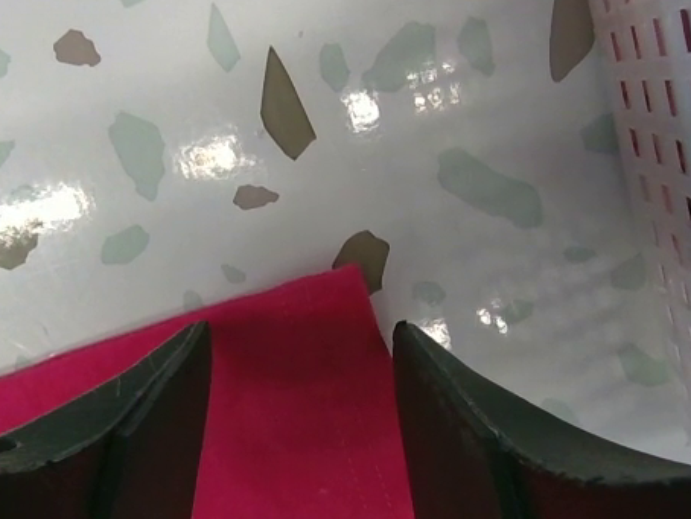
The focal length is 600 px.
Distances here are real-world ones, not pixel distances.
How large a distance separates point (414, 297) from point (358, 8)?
2.94 inches

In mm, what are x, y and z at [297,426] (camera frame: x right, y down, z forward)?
(-13, 47, 166)

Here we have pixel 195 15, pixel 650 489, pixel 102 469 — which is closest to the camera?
pixel 650 489

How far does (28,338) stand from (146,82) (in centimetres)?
7.5

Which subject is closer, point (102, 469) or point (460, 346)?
point (102, 469)

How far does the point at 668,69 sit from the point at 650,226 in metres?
0.050

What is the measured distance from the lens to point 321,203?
0.509 ft

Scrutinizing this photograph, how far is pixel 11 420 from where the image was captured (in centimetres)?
15.7

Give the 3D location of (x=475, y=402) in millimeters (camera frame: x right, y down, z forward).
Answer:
(20, 22, 94)

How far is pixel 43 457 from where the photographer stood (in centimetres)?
6.6

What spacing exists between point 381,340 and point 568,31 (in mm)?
92

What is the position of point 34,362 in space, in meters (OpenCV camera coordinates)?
(-0.084, 0.028, 0.156)

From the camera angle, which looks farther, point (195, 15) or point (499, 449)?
point (195, 15)

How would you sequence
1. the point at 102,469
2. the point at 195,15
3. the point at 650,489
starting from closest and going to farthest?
the point at 650,489 < the point at 102,469 < the point at 195,15

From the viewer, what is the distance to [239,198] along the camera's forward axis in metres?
0.153

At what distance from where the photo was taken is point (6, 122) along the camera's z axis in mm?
144

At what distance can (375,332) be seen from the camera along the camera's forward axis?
0.532ft

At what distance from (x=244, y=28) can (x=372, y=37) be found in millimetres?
31

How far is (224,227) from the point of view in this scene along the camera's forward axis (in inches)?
6.06

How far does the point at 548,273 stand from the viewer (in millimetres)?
164

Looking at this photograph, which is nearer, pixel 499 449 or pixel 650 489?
pixel 650 489

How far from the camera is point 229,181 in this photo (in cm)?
15.2

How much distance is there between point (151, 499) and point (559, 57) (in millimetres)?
137
